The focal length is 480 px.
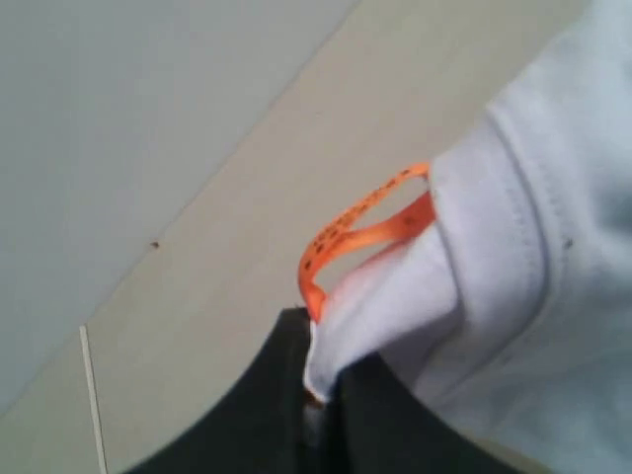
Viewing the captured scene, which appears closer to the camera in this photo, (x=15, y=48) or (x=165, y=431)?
(x=15, y=48)

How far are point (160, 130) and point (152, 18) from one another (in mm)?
87

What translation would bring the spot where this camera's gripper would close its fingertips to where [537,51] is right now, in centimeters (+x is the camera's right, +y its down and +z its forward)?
(12.0, -12.1, 14.7)

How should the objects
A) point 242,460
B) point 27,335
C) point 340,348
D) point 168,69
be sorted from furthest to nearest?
point 27,335 > point 168,69 > point 340,348 > point 242,460

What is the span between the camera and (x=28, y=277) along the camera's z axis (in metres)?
0.412

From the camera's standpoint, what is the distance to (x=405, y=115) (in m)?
0.311

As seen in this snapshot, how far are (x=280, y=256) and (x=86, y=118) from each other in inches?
6.32

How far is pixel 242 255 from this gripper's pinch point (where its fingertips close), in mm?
256

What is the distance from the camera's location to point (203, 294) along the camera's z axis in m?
0.384

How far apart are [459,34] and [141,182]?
0.259m

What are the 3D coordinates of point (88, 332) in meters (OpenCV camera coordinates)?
(-0.218, 0.113, 0.474)

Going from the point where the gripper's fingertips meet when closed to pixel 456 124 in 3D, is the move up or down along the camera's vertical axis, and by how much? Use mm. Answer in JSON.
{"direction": "up", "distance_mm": 85}

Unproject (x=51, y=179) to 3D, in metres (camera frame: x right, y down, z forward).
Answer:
(-0.188, -0.026, 0.352)

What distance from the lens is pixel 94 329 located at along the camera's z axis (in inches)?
18.48

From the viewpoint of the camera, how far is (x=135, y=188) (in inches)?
15.48

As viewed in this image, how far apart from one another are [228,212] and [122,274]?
143mm

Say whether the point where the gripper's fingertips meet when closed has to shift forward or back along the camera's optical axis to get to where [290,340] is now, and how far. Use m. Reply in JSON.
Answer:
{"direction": "back", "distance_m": 0.022}

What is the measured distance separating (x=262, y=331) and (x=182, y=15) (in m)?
0.212

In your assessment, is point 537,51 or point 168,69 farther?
point 168,69

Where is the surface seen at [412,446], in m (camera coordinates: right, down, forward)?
(0.013, 0.030, 0.064)

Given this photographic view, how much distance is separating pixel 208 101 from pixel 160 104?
0.036 metres

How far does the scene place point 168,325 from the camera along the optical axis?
40.0 centimetres

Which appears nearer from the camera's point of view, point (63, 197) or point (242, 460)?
point (242, 460)

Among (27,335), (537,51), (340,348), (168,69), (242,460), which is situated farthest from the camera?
(27,335)

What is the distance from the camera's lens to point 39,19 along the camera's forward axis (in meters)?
0.270

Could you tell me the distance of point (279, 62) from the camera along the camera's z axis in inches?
14.53

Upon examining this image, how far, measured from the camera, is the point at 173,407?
0.367m
